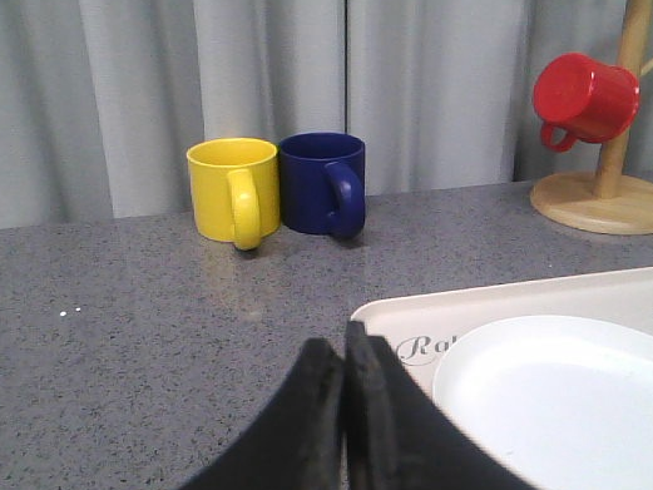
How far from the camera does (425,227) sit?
632 millimetres

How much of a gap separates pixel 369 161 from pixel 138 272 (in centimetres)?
27.6

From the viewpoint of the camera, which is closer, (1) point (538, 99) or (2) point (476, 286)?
(2) point (476, 286)

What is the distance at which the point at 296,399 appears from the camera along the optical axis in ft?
0.31

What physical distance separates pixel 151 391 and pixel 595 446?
0.28m

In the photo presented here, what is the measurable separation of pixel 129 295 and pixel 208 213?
4.67 inches

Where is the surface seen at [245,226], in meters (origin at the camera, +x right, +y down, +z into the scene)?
(-0.074, -0.017, 0.556)

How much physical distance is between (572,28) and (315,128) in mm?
306

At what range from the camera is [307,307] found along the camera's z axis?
1.649ft

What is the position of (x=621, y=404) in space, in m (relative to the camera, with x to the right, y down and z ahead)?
(0.185, 0.100, 0.387)

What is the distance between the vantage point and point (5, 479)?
1.168ft

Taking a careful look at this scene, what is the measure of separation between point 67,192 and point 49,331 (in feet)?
0.81

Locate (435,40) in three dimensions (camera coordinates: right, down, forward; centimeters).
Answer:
(11.6, -21.8, 65.3)

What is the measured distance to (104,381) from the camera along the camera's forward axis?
0.43 metres

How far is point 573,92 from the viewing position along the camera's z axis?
546mm

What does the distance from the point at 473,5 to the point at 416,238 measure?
0.25 meters

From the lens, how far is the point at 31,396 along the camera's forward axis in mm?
418

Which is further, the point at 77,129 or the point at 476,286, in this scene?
the point at 77,129

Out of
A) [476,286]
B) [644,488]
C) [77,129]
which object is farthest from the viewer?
[77,129]

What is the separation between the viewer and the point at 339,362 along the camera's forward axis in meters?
0.11

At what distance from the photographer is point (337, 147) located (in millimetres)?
654

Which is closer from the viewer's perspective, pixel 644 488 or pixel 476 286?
pixel 644 488

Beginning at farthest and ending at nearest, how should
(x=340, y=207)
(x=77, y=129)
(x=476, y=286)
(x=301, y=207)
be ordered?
(x=77, y=129) > (x=301, y=207) > (x=340, y=207) > (x=476, y=286)
